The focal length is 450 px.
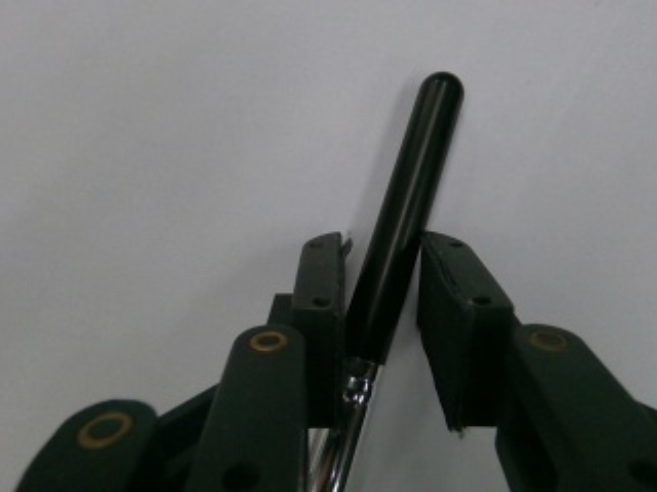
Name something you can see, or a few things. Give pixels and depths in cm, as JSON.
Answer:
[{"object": "black round handle", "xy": [407, 206], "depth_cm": 9.5}]

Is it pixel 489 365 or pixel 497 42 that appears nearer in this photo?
pixel 489 365

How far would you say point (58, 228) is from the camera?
4.62 inches

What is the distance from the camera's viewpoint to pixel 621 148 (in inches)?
4.60

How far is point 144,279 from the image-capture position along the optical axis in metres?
0.114

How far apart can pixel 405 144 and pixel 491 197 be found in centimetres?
3.2

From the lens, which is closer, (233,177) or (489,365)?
(489,365)

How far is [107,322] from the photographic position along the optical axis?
11.3cm

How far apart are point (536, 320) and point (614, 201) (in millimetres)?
38

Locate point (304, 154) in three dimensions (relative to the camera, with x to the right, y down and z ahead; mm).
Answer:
(-6, -24, 119)

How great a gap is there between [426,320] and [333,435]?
0.097 ft

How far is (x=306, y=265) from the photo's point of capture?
0.278 ft

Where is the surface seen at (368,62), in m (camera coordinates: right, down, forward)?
(0.011, -0.051, 0.123)

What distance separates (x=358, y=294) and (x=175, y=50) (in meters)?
0.087

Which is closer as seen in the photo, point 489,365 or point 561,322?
point 489,365

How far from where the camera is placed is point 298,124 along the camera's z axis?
0.120 meters

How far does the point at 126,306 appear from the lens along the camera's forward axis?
113 millimetres

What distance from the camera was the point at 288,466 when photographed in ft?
0.159
